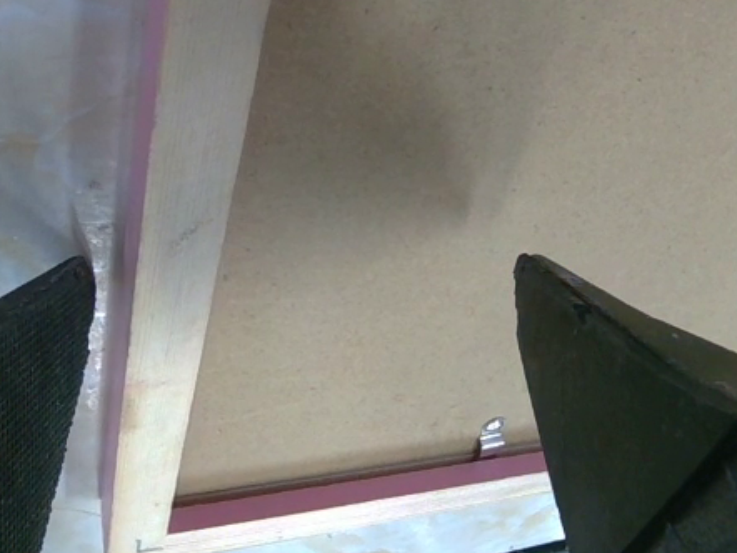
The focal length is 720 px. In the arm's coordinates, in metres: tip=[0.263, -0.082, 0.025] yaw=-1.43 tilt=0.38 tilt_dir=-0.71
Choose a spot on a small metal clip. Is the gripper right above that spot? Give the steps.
Small metal clip: at (491, 435)
Going straight down, the gripper lands at: (287, 236)
Gap right in the image ≈ 0.068 m
Gap up in the image ≈ -0.103 m
Image right, in the arm's axes = (cos(yaw), sin(yaw)) = (cos(-1.43), sin(-1.43)) = (0.140, -0.990)
Image up, in the arm's axes = (-sin(yaw), cos(yaw)) = (0.990, 0.140)
Move = gap right · image right + gap up · image up = 0.068 · (0.140, -0.990) + (-0.103) · (0.990, 0.140) = (-0.092, -0.082) m
Goal = tip + move = (0.263, -0.082) + (-0.092, -0.082) = (0.171, -0.164) m
Distance to move = √((-0.092)² + (-0.082)²) = 0.123 m
Lined up (within 0.02 m)? 0.123 ≥ 0.02, so no
